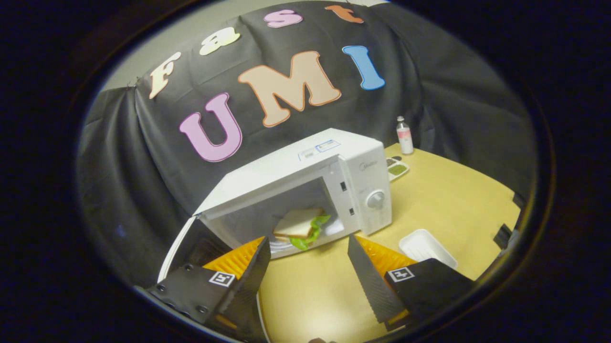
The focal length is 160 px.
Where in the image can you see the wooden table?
(444, 205)

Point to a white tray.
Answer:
(427, 247)

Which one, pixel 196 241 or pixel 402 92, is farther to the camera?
pixel 402 92

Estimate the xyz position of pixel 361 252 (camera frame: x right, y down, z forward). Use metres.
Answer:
(0.043, 0.069, 0.102)

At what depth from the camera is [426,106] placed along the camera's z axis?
617mm

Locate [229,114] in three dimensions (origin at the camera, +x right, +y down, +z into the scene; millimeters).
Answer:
(-317, -288, 533)

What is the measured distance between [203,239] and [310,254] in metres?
0.269

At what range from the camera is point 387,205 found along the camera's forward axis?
0.972ft

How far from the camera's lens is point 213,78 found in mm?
443

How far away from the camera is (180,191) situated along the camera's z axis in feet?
2.106

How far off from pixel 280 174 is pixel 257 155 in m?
0.400

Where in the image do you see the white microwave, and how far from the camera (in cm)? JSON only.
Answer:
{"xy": [305, 167], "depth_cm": 26.3}

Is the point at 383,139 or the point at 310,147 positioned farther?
the point at 383,139

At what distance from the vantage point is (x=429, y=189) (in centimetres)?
36.3

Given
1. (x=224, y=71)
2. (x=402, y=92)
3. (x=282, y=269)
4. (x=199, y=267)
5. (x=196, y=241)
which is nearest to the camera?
(x=199, y=267)

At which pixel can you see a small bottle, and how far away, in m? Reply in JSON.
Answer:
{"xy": [404, 135], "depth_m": 0.526}

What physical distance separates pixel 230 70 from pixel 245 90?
15.0 centimetres

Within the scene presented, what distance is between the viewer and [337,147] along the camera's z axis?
29.2 cm

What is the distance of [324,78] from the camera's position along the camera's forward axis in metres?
0.525

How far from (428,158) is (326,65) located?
24.48 inches

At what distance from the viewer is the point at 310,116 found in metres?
0.593
